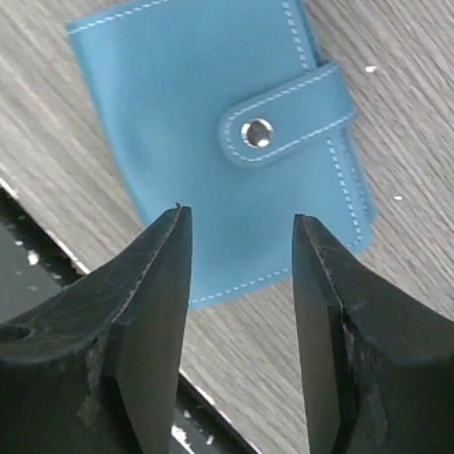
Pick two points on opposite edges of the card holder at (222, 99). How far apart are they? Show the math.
Real size: about 8.0 cm
Edge pixels: (121, 172), (346, 87)
Apparent size = sqrt((346 - 121)^2 + (172 - 87)^2) = 241 px
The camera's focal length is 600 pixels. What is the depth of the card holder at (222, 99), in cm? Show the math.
Distance from the camera = focal length * real size / apparent size = 600 * 8.0 / 241 = 19.9 cm
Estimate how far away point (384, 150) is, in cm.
22.1
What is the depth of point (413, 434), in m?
0.053
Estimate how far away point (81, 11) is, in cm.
20.4
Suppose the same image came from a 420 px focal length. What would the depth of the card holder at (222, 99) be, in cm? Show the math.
Distance from the camera = focal length * real size / apparent size = 420 * 8.0 / 241 = 13.9 cm
